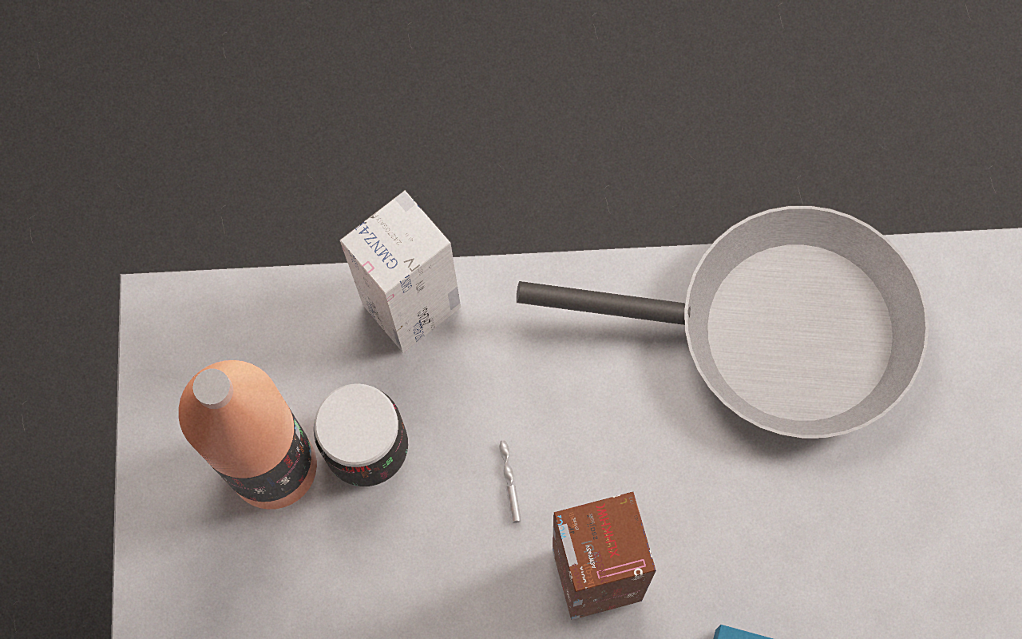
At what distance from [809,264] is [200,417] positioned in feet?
2.159

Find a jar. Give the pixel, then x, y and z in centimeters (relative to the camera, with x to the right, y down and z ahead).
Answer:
[361, 434], at (-14.0, 10.8, 151.2)

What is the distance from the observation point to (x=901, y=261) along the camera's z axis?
1.608 m

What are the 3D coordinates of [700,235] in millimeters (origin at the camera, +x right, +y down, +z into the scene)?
(286, -127, 2434)

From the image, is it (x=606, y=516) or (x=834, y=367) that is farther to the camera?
(x=834, y=367)

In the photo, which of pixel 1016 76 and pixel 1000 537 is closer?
pixel 1000 537

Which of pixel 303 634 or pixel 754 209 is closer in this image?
pixel 303 634

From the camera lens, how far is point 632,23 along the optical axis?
2540 millimetres

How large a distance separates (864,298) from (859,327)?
0.105 feet

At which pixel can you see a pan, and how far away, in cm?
[790, 320], 163.3 cm

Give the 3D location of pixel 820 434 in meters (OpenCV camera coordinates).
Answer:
(0.299, 0.111, 1.556)

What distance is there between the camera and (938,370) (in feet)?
5.313

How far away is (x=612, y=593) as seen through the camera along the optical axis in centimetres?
143.6

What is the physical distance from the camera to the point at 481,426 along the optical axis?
1612 mm

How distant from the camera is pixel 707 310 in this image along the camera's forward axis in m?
1.634

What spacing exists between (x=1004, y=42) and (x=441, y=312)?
4.283 feet

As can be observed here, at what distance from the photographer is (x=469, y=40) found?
8.323ft

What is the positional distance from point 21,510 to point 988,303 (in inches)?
55.46

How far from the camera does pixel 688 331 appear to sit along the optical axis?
1.590 m
